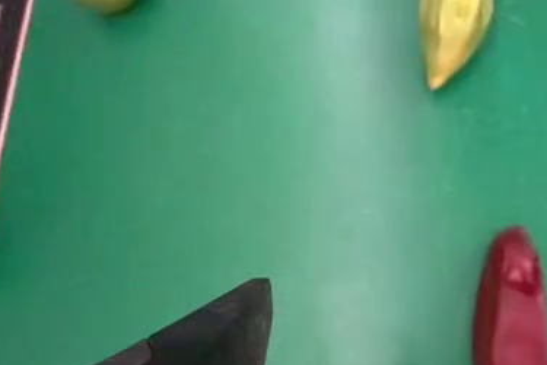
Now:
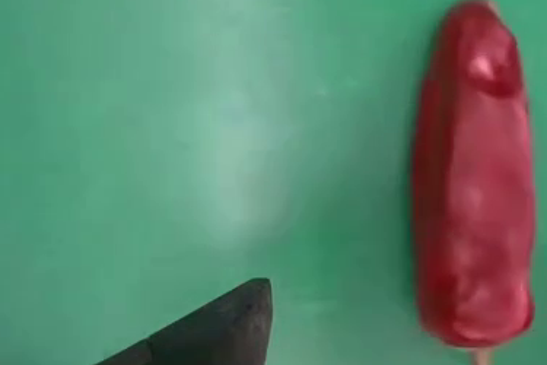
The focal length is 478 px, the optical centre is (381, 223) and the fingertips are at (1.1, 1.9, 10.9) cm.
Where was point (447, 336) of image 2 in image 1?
out of view
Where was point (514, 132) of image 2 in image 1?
[538, 318]
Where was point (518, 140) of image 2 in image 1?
[541, 324]
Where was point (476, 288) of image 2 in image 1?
out of view
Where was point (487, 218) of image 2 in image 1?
out of view
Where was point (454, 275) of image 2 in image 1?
out of view
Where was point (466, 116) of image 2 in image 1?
[505, 306]
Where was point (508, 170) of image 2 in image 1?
[534, 342]
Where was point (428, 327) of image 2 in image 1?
out of view
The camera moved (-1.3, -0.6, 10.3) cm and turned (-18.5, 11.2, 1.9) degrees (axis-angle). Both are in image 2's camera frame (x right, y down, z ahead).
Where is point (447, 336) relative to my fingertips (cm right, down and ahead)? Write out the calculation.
In image 1: out of view, so can't triangulate
Depth ~ 15.8 cm
Right of the camera = (x - centre x) * depth / focal length = (447 - 381) * 15.8 / 478 = 2.2 cm
Down from the camera = (y - centre y) * depth / focal length = (336 - 223) * 15.8 / 478 = 3.7 cm
Offset = (right, down, depth) - fingertips = (2.2, 3.7, 15.8) - (1.1, 1.9, 10.9) = (1.1, 1.8, 4.9) cm
Between the fingers? no
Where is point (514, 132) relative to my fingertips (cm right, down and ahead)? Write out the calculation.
In image 1: (538, 318)
Lens distortion: small
With the camera's turn undone = (538, 318) rotated by (18.5, -11.2, -1.9) degrees = (438, 157)
Disparity in x = 438 - 514 = -76 px
Pixels from centre = 438 - 381 = 57 px
Depth = (focal length * move right - pixels from centre * move ahead) / disparity = (478 * (-1.3) - 57 * 10.3) / (-76) = (-621.4 - 587.1) / (-76) = -1208.5 / (-76) = 15.9 cm
Right of the camera = (x - centre x) * depth / focal length = (514 - 381) * 15.9 / 478 = 4.4 cm
Down from the camera = (y - centre y) * depth / focal length = (132 - 223) * 15.9 / 478 = -3.0 cm
Offset = (right, down, depth) - fingertips = (4.4, -3.0, 15.9) - (1.1, 1.9, 10.9) = (3.3, -4.9, 5.0) cm
Between the fingers? no
